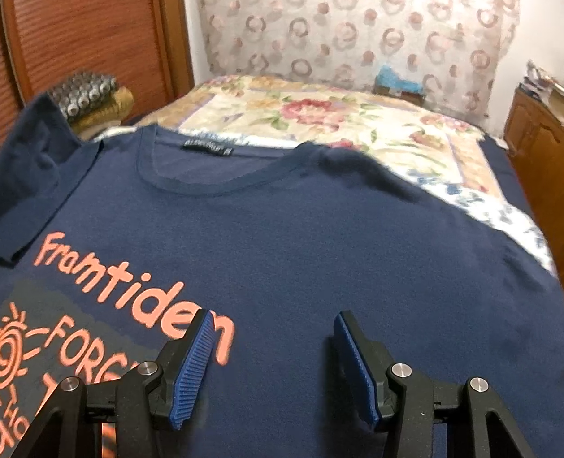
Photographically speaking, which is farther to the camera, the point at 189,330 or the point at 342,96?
the point at 342,96

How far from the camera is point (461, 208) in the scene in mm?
204

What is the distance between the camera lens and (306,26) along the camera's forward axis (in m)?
1.532

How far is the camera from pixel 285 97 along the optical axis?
44.87 inches

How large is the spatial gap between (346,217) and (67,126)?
1.090 ft

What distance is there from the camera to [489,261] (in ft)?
0.512

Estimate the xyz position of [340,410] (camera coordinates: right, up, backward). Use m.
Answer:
(0.027, -0.082, -0.104)

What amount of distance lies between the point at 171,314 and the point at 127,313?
0.095 feet

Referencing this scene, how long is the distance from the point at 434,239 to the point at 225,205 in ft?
0.502

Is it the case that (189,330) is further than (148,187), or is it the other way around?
(148,187)

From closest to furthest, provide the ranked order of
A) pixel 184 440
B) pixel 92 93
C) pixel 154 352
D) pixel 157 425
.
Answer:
pixel 157 425 < pixel 184 440 < pixel 154 352 < pixel 92 93

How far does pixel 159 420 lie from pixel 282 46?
83.94 inches

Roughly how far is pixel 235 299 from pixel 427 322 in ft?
0.354

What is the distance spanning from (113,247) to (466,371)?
0.239m

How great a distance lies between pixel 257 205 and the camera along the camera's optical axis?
0.652 feet

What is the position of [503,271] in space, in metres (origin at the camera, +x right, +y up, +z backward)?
(0.158, -0.027, -0.149)

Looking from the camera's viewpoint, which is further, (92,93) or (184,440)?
(92,93)

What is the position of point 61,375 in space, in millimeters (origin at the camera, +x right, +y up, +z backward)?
(-126, -82, -103)

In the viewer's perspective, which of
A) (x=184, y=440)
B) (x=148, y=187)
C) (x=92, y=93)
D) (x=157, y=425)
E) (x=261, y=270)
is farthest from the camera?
(x=92, y=93)

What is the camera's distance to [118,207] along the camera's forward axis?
204mm

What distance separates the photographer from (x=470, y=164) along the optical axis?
2.599 ft

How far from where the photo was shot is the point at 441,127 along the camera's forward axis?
0.984 m

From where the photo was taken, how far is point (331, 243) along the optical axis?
0.174 meters
